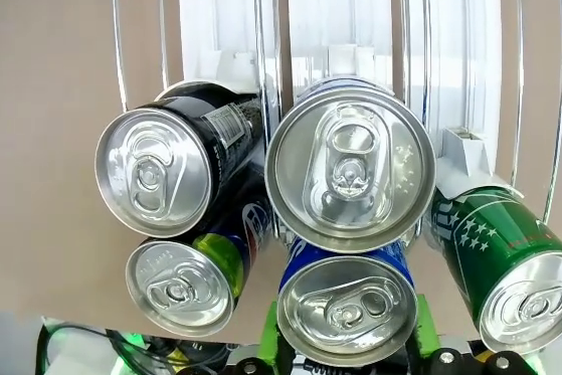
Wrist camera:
Input: Turned a quarter turn counterclockwise, would the green can at (520, 278) sit above the second-row blue can at (346, 307) in the picture? Format: JSON
Output: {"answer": "yes"}
Input: If the photo is rotated 180 degrees, on which side of the second-row blue can at (346, 307) does the green can at (520, 278) appear, right or left? Format: JSON
Output: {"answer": "left"}
